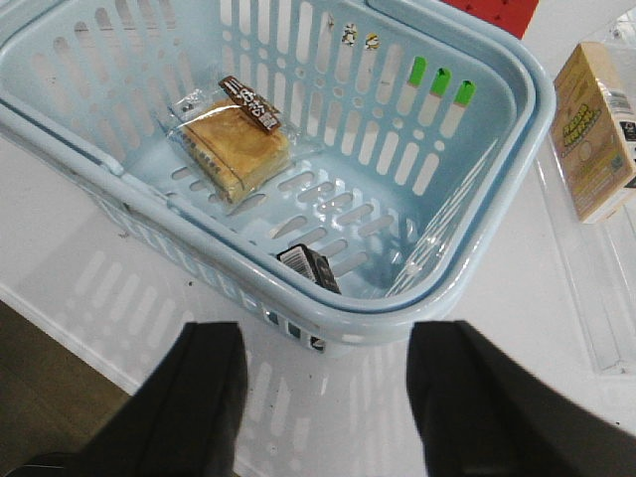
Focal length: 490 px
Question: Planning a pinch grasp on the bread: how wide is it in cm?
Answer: I'd put it at 6.2 centimetres.

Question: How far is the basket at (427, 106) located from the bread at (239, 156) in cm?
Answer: They're about 16.1 centimetres apart.

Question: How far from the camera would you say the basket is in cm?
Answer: 36.9 centimetres or so.

